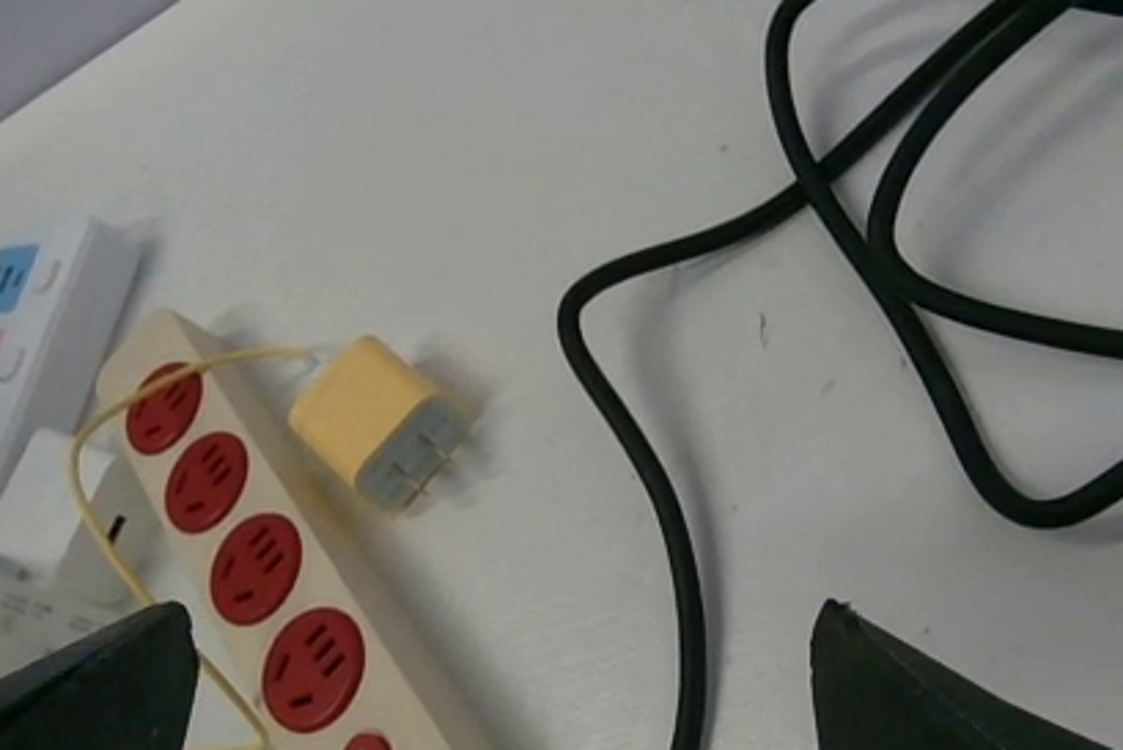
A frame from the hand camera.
<question>If this picture were projected onto a translucent screen, which side would the yellow plug be on for someone watching from behind it: left or right?</question>
<answer>right</answer>
<question>If someone accidentally deleted half the image and the yellow plug survived, which half went, right or left?</question>
<answer>right</answer>
